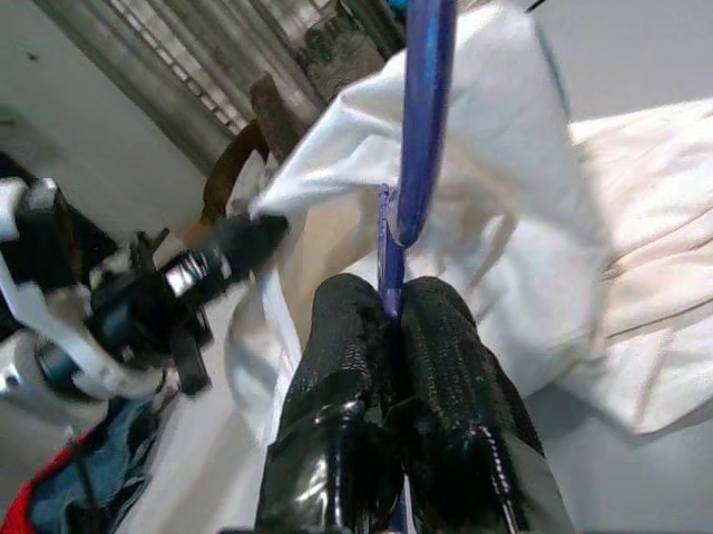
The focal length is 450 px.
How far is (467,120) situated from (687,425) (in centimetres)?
15.0

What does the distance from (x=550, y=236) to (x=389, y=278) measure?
0.501 ft

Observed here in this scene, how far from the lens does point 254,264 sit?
0.237m

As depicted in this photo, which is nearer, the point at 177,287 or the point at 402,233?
the point at 402,233

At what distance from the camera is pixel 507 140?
185mm

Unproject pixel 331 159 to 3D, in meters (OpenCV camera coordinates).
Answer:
(-0.010, -0.047, 0.197)

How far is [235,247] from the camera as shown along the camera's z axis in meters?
0.234

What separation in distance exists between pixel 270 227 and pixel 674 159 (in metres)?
0.229

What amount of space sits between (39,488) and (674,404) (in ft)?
1.852

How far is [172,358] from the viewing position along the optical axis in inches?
9.75

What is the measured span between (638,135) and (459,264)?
179 millimetres

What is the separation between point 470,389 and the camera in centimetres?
6.1

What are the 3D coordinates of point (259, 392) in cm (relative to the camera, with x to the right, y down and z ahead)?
(-5.4, 7.2, 25.7)

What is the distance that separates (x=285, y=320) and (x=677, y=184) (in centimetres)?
22.1

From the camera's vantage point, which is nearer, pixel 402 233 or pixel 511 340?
pixel 402 233

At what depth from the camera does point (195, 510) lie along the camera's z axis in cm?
37.0

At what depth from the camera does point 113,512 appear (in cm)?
42.8

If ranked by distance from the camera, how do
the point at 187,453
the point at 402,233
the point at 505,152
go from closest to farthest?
the point at 402,233 → the point at 505,152 → the point at 187,453

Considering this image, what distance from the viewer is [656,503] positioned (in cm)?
17.1

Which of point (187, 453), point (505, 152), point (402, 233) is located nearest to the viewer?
point (402, 233)

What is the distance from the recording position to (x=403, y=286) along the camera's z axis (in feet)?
0.295

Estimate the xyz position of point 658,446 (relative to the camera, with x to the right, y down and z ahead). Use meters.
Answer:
(0.124, 0.073, 0.182)

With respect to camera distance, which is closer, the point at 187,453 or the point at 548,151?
the point at 548,151
